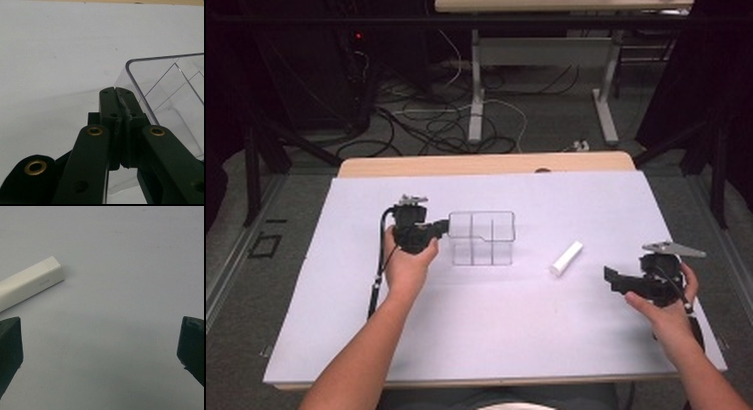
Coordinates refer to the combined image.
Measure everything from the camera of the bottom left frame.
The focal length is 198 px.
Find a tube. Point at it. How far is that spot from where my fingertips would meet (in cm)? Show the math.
Where the fingertips would meet: pixel (96, 330), depth ≈ 11.2 cm
Tube: pixel (16, 288), depth ≈ 17.2 cm
Forward = object depth − fingertip depth = 17.2 − 11.2 = 6.0 cm
Right of the fingertips ≈ -6.6 cm
Down from the fingertips ≈ -3.2 cm
Straight-line distance = √(forward² + right² + down²) = √(6.0² + (-6.6)² + (-3.2)²) = 9.5 cm
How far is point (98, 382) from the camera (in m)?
0.14
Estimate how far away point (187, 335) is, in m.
0.09
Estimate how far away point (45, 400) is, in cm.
13.9
